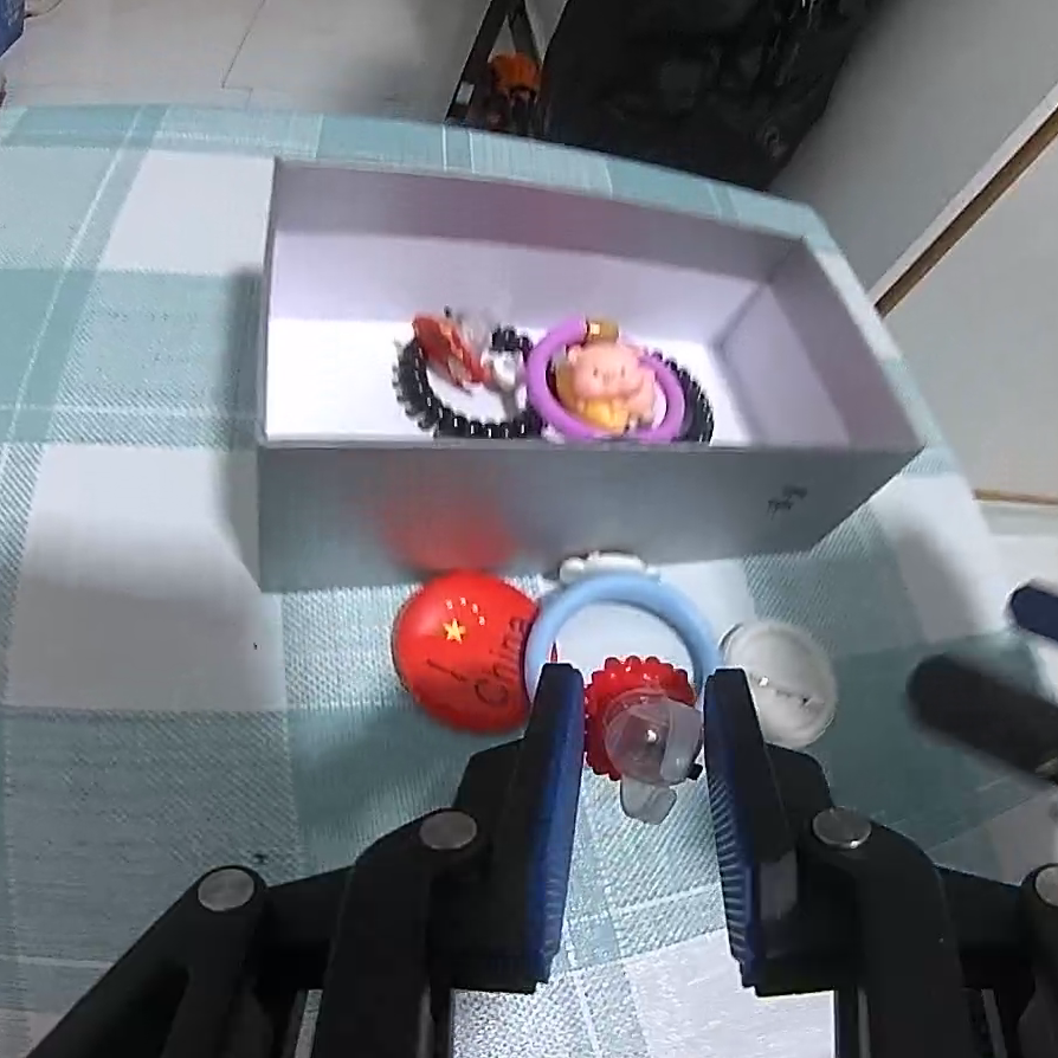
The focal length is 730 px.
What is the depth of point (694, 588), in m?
0.224
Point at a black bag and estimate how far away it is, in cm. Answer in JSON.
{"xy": [709, 25], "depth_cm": 41.5}
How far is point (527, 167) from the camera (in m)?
0.309
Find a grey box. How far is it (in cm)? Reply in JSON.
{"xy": [360, 501], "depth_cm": 14.4}
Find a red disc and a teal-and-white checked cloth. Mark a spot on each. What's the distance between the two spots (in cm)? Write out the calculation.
Red disc: pixel (459, 639), depth ≈ 17.6 cm
Teal-and-white checked cloth: pixel (51, 698), depth ≈ 12.4 cm
Difference across the image ≈ 9.2 cm
Depth difference = 17.6 − 12.4 = 5.2 cm
Straight-line distance = √(difference across the image² + depth difference²) = √(9.2² + 5.2²) = 10.6 cm
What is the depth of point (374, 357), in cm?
21.4
